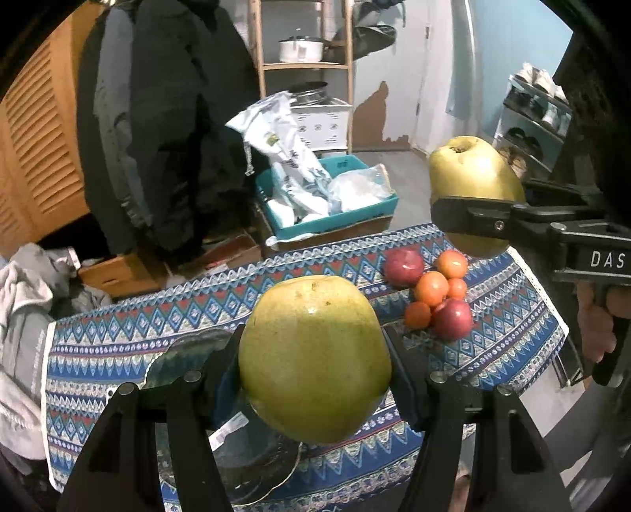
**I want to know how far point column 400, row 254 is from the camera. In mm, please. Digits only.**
391

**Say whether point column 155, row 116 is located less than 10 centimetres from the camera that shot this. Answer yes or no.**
No.

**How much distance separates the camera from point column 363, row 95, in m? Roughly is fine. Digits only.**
1.32

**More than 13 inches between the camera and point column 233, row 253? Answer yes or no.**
Yes.

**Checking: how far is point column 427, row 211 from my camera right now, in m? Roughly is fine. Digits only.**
1.19

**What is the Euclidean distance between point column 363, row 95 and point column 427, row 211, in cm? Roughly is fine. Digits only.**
92

